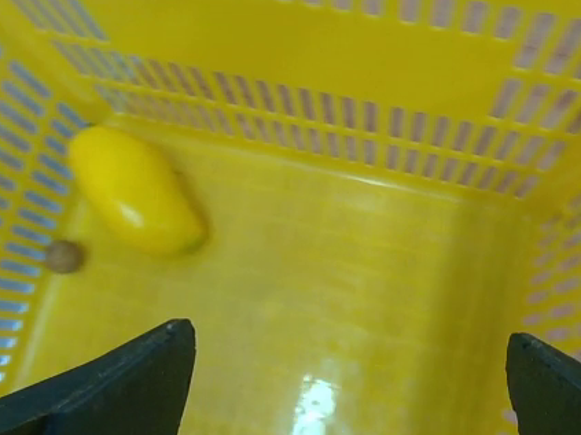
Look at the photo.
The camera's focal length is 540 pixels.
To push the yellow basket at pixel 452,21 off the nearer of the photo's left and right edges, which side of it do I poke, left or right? left
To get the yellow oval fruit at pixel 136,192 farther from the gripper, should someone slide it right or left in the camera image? left
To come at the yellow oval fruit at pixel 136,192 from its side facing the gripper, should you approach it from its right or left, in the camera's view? right
